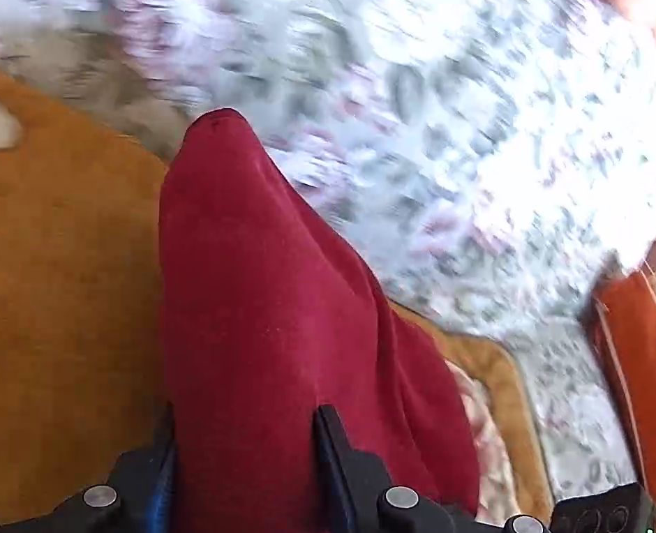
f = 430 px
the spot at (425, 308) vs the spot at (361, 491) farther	the spot at (425, 308)
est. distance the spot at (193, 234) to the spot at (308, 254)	41 millimeters
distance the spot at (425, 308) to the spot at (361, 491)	414 millimeters
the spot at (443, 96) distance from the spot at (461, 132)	43 millimeters
